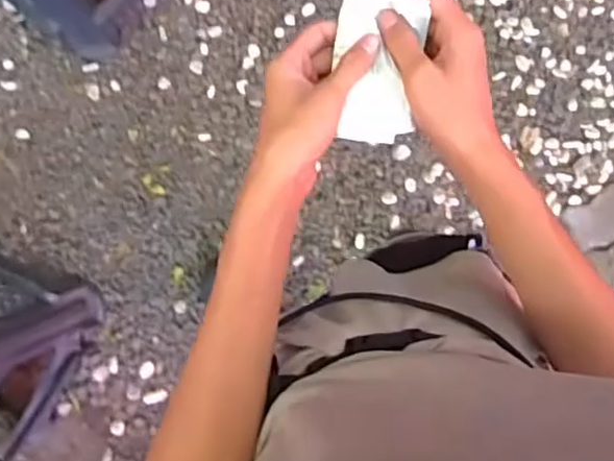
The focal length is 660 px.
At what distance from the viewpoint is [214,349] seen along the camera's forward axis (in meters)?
0.460

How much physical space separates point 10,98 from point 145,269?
0.521 m

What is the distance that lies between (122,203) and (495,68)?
0.962 meters

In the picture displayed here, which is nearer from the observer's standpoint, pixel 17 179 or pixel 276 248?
pixel 276 248

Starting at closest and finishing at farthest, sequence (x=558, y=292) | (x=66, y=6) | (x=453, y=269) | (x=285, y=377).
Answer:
(x=558, y=292) → (x=285, y=377) → (x=453, y=269) → (x=66, y=6)

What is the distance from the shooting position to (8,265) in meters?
1.610

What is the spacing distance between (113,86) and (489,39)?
0.918 m

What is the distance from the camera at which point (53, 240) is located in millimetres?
1628

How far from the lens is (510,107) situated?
1.536m

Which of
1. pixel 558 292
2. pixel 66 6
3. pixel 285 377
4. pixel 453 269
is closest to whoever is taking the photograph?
pixel 558 292

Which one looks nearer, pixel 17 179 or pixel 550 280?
pixel 550 280

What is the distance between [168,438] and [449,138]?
274 millimetres

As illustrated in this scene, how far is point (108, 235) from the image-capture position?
1.629m

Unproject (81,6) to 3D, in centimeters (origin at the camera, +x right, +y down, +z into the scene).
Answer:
(-50.7, -51.3, 150.8)

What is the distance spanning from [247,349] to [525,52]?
4.337ft

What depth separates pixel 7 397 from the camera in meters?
1.637

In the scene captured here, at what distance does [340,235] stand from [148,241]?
468mm

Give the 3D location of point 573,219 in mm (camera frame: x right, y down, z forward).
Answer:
(649, -29, 1552)

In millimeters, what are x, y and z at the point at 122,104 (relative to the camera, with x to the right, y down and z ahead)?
(-438, -308, 1609)

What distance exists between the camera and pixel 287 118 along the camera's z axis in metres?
0.462

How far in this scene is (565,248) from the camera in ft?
1.474

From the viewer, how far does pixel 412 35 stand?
46.4 centimetres

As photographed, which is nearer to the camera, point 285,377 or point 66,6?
point 285,377
